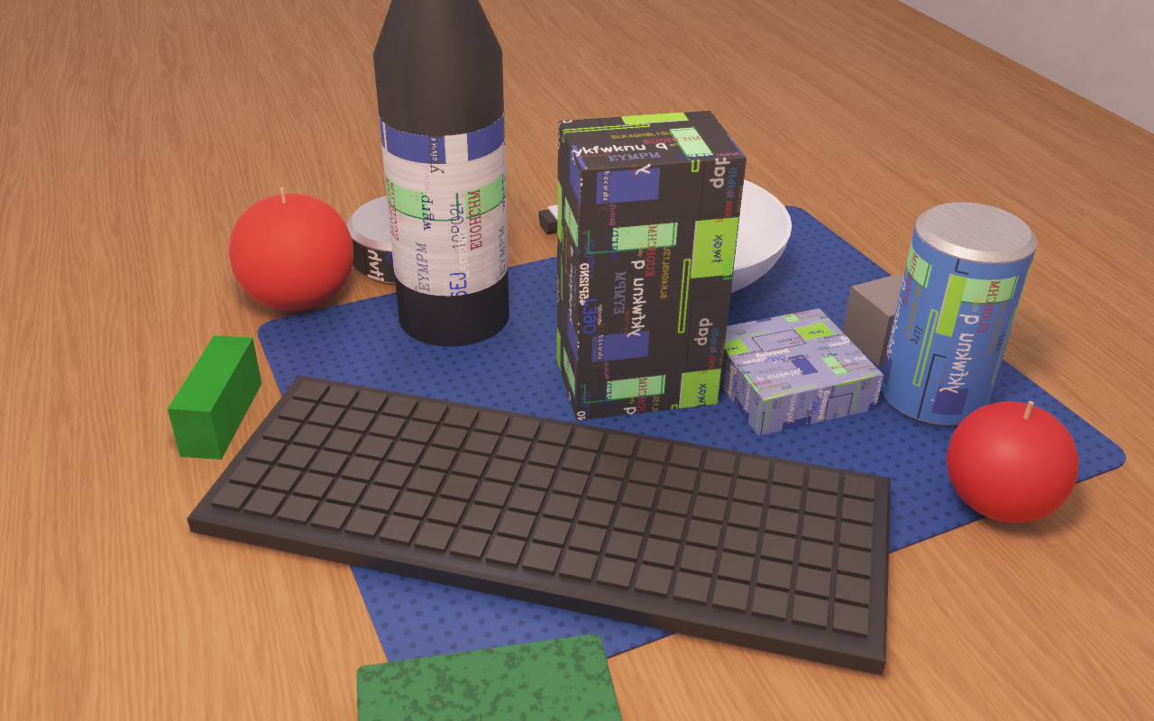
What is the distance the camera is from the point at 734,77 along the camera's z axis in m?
1.12

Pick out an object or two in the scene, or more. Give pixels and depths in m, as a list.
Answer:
- box (645,260): 0.596 m
- can (956,311): 0.604 m

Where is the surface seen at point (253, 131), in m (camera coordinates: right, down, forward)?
(-0.298, -0.211, 0.992)

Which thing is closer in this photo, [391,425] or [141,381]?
[391,425]

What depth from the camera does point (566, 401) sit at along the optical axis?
0.67 m

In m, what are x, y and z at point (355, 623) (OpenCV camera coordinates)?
(-0.108, 0.129, 0.527)

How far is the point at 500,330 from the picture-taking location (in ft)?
2.40

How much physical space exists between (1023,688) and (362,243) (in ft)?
1.66

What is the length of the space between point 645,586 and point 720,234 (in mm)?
199

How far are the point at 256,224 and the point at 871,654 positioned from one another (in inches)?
18.10

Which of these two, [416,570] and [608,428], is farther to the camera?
[608,428]

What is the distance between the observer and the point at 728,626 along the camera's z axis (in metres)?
0.51

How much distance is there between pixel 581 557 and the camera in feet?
1.77

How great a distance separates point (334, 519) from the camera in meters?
0.56

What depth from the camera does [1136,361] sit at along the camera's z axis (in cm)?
71.6

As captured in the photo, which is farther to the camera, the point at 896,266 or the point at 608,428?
the point at 896,266

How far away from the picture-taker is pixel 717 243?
0.60 metres

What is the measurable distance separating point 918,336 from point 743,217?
22.5 cm
